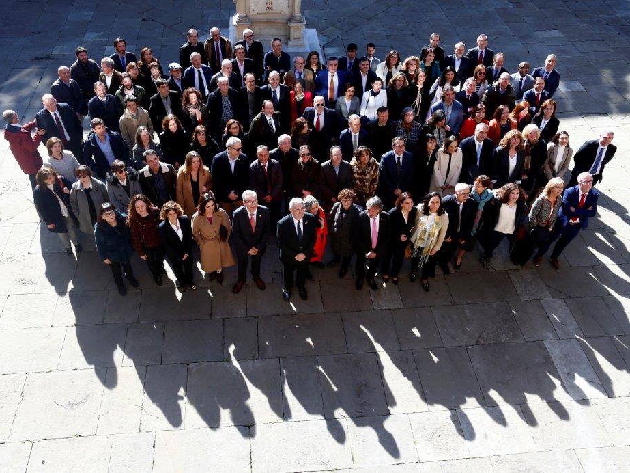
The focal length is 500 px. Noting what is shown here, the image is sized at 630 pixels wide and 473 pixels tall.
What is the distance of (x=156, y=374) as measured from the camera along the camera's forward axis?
619 centimetres

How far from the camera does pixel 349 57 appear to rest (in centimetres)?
984

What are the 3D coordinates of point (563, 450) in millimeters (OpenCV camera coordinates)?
(2805, 2415, 5628)

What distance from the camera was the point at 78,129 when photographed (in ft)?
27.5

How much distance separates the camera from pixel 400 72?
28.9 feet

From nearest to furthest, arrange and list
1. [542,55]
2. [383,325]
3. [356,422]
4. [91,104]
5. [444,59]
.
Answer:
[356,422]
[383,325]
[91,104]
[444,59]
[542,55]

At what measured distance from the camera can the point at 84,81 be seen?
31.3 ft

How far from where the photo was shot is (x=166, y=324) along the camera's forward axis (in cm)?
678

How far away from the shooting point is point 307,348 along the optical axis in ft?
21.5

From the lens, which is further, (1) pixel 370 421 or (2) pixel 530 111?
(2) pixel 530 111

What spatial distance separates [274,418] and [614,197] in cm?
742

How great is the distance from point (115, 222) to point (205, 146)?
6.38 feet

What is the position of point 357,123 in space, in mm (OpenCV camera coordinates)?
(658, -1754, 7775)

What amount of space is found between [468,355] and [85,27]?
44.0 feet

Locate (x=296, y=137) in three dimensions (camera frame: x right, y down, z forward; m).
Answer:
(-0.29, -1.54, 7.82)

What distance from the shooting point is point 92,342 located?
6.52m

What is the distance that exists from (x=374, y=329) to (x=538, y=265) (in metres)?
3.00

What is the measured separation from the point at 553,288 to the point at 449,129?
117 inches

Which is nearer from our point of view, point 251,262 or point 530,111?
point 251,262

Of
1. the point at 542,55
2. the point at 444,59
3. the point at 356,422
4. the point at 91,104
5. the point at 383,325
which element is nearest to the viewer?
the point at 356,422

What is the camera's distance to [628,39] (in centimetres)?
1450

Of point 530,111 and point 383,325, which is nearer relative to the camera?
point 383,325

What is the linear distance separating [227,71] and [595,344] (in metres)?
7.35
